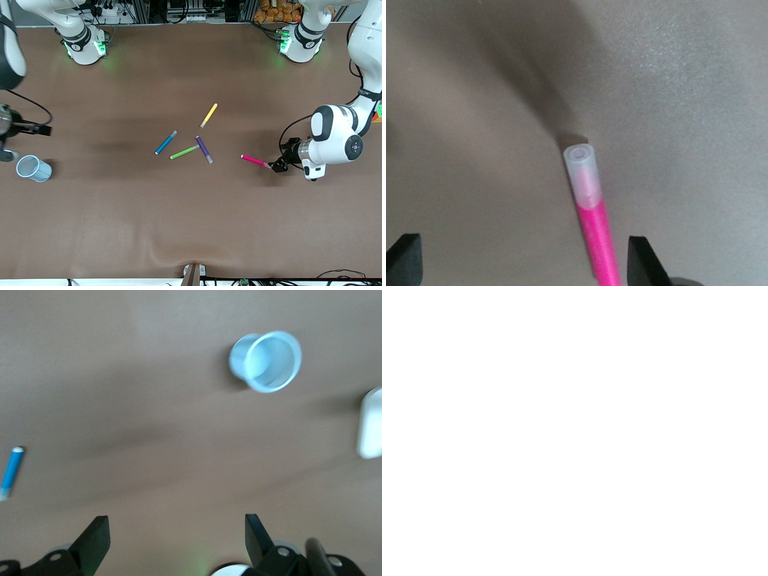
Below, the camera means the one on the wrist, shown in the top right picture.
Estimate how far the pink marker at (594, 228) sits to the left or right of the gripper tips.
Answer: Measured sideways from the fingers, the position of the pink marker at (594, 228) is 3.8 cm right.
